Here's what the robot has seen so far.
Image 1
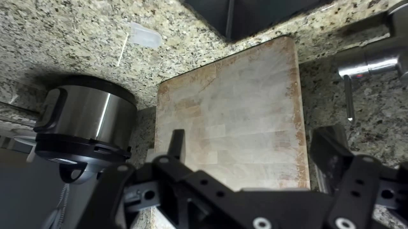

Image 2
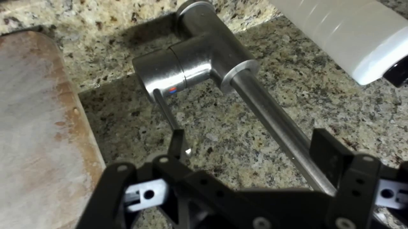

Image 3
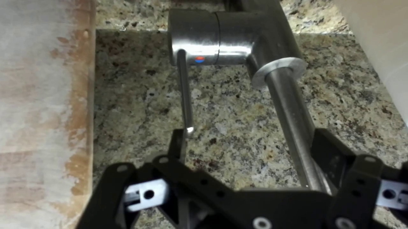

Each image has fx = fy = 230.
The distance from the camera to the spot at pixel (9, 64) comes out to 136 mm.
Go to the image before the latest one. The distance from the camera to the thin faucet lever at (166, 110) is 218 mm.
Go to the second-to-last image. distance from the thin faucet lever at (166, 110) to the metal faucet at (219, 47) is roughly 83 mm
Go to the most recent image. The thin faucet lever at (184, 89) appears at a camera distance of 182 mm.
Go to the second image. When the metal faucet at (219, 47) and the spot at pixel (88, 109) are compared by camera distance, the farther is the spot at pixel (88, 109).
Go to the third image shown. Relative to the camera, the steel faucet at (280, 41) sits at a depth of 198 mm.
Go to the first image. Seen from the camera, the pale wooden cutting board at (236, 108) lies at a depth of 448 mm.
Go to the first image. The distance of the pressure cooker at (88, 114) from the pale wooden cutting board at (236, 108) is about 410 mm.
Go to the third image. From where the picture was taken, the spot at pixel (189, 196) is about 89 mm away.
